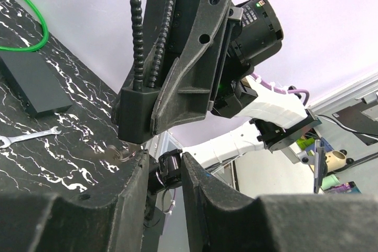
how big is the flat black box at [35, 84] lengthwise approximately 16.6 centimeters
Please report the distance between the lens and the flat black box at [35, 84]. approximately 50.8 centimeters
